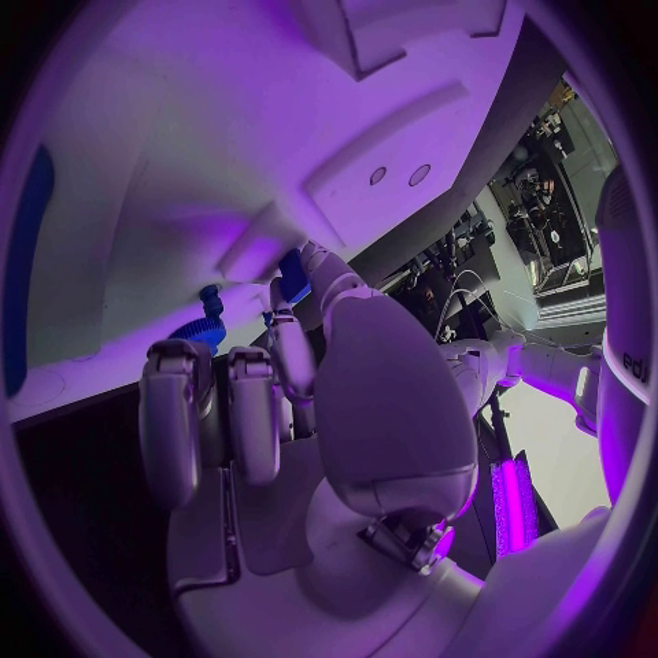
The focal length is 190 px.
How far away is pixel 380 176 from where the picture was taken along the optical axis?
100 millimetres

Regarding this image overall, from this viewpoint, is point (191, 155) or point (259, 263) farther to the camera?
point (259, 263)

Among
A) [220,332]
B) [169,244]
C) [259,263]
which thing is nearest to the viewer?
[169,244]

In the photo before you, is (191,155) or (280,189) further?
(280,189)

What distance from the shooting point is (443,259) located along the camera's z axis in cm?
67.5

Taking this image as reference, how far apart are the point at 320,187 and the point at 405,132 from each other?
0.181 ft

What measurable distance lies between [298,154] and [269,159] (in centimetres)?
1.4

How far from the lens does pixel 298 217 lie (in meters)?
0.105

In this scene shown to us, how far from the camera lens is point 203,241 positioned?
7.9cm

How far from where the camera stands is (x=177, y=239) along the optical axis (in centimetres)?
6.6

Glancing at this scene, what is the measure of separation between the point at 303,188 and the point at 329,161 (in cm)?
1.8

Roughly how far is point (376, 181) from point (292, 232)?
6.1 centimetres

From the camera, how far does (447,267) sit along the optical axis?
25.92 inches

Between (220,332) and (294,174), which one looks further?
(220,332)

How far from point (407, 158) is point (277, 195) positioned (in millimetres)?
86

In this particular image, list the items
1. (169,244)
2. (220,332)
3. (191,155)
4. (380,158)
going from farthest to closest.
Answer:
(220,332)
(380,158)
(169,244)
(191,155)

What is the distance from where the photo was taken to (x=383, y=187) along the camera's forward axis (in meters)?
0.113

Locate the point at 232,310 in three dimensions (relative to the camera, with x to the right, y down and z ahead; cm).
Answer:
(-8.9, -1.5, 16.8)

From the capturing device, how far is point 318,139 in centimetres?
6.7

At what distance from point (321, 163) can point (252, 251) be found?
5.6 centimetres

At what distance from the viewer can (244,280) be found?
0.122m

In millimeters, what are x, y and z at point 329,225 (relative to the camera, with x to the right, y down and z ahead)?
(5, -65, 137)

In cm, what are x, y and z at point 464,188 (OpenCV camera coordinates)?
(24.0, -19.3, 22.9)
